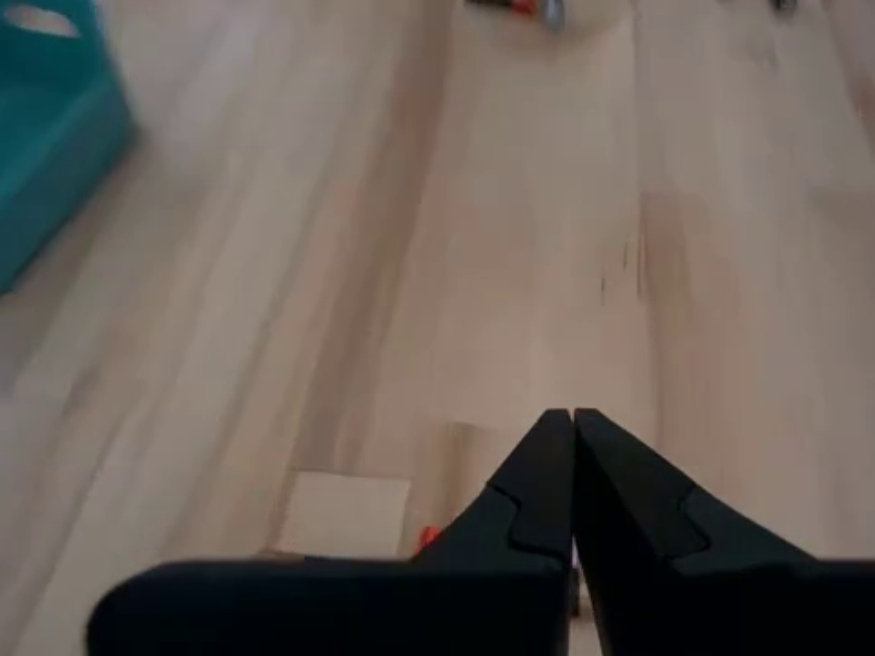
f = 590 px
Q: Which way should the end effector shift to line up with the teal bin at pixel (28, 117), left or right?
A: Left for the teal bin at pixel (28, 117).
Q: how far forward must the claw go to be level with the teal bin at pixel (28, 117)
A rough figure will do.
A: 22 cm along the approach axis.
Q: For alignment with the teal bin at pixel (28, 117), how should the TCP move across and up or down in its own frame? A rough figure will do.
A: The gripper should go 26 cm to the left and 6 cm up.
